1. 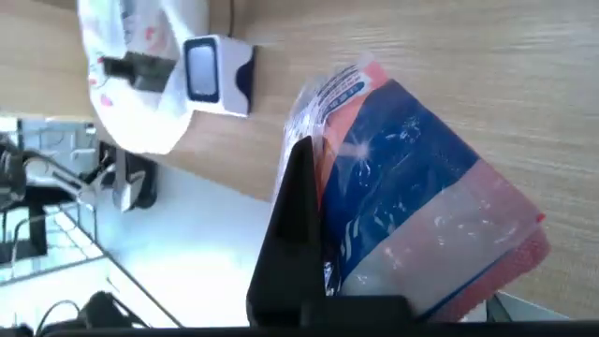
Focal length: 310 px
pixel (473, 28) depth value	26.6 centimetres
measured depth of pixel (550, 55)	23.3 centimetres
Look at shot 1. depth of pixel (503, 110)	25.4 centimetres
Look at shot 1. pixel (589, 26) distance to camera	22.0 centimetres
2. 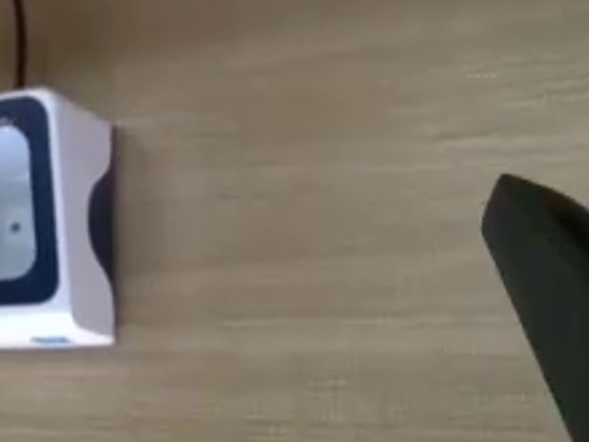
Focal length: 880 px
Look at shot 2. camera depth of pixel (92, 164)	38.2 centimetres
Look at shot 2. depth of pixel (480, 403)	35.7 centimetres
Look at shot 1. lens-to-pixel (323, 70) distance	36.7 centimetres
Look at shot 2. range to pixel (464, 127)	38.0 centimetres
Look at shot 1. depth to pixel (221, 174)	49.4 centimetres
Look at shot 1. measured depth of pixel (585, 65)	22.2 centimetres
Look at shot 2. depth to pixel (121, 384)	37.9 centimetres
